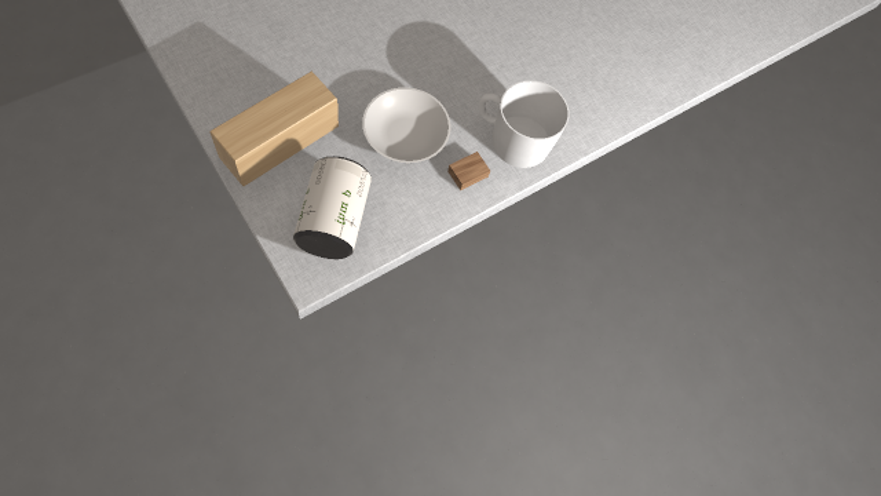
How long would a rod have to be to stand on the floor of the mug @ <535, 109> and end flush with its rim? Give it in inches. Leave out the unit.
3.0

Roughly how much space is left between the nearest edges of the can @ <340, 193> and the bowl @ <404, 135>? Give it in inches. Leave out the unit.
1.6

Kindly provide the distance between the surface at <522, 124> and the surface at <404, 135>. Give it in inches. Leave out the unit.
6.7

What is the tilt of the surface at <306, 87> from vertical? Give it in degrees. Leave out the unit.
90

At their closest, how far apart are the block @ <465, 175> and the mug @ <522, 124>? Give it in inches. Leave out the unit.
1.2

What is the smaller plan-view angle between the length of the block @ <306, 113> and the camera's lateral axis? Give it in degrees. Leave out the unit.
41

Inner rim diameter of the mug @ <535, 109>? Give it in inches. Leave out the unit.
3.5

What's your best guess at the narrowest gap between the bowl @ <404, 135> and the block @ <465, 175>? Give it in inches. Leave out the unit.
0.9

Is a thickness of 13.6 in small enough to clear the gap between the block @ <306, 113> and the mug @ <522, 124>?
No

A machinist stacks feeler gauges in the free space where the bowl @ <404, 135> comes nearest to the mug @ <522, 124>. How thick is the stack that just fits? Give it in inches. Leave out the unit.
1.7

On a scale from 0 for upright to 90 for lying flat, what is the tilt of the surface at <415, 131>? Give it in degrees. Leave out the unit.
90

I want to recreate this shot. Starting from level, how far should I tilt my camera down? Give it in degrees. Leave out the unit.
66

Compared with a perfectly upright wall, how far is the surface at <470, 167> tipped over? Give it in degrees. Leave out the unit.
90

